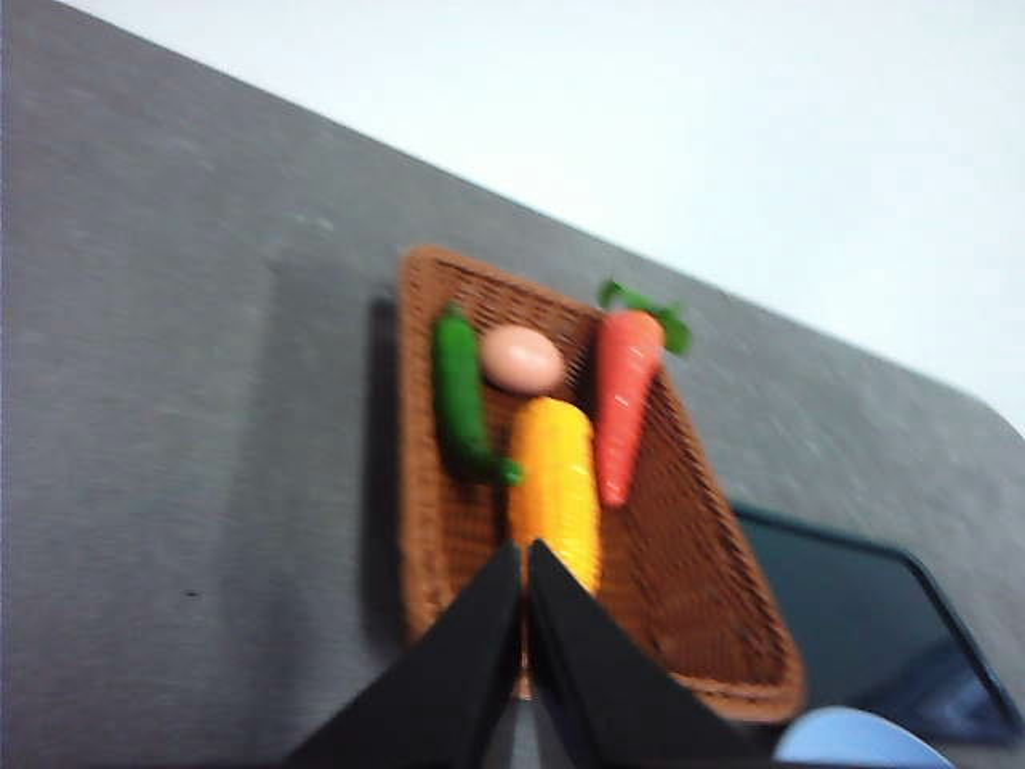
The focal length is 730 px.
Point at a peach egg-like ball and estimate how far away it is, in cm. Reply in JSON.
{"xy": [522, 359], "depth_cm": 46.1}
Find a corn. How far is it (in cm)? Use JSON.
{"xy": [553, 487], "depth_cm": 36.1}
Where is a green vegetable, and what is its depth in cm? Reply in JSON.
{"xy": [462, 399], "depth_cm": 40.9}
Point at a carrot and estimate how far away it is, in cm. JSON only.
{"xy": [622, 399], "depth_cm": 46.5}
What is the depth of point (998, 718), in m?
0.50
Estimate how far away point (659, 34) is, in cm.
70.5
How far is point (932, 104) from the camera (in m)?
0.80
